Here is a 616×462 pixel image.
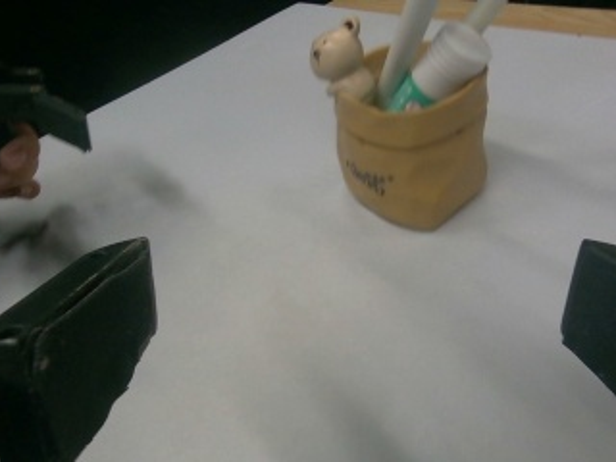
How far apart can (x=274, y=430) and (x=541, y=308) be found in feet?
0.419

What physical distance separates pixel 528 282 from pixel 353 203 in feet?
0.366

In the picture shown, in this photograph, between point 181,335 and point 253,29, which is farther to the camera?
point 253,29

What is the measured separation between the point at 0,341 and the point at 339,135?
0.653 ft

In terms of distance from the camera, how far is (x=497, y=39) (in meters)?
0.367

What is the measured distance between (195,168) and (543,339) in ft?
0.912

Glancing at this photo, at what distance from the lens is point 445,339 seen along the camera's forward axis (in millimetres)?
184

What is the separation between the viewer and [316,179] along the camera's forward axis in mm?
293

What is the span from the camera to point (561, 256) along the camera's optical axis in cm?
19.7

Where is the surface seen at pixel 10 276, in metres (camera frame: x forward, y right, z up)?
(0.311, -0.220, -0.033)

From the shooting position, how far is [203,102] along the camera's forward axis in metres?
0.440

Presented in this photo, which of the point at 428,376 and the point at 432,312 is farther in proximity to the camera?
the point at 432,312

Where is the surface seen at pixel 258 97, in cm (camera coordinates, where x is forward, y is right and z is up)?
(41.4, -4.8, 13.2)

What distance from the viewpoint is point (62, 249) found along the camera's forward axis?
31.8 centimetres

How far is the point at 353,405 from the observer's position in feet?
0.575

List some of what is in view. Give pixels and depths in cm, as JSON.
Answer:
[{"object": "tan holder", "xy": [409, 156], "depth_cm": 19.7}]

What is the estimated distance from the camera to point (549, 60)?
1.049 ft

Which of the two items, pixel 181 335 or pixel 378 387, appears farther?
pixel 181 335
